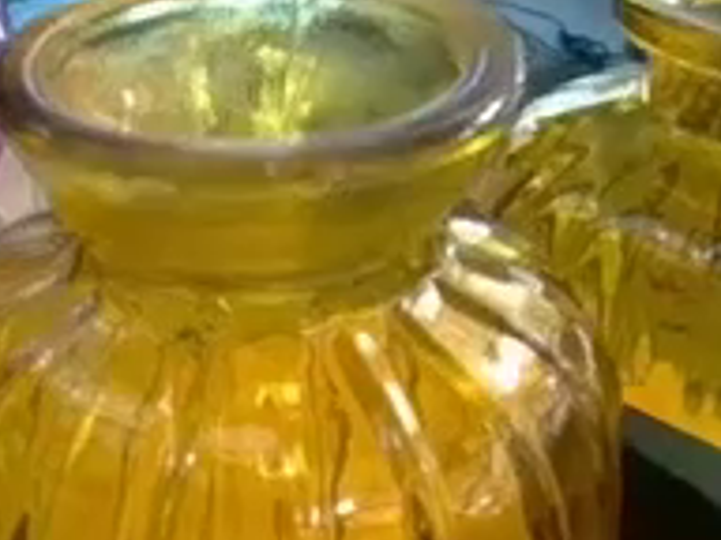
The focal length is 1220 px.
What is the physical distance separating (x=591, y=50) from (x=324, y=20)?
120.79 inches

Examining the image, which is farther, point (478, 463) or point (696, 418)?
point (696, 418)

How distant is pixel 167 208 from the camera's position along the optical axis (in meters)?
0.072

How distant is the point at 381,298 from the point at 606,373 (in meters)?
0.024

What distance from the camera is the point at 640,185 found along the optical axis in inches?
5.55

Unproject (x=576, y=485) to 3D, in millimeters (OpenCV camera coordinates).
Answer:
(14, 15, 87)

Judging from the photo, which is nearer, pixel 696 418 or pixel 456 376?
pixel 456 376

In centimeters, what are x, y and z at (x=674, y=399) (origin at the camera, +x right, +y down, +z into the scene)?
(3.3, 1.4, 14.1)

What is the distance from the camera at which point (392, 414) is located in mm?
80

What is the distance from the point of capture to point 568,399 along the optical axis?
88mm

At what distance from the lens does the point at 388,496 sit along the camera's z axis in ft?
0.257

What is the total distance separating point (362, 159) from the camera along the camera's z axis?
7.4 centimetres

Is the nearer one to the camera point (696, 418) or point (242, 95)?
point (242, 95)

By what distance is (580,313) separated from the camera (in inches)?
3.83

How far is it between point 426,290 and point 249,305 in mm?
13

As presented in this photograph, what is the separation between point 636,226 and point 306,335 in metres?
0.069

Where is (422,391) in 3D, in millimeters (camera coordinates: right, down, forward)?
(4, 8, 81)

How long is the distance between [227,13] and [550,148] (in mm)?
70

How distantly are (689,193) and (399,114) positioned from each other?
0.213ft

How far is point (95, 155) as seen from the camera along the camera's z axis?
72mm

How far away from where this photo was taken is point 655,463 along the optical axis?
0.318 ft
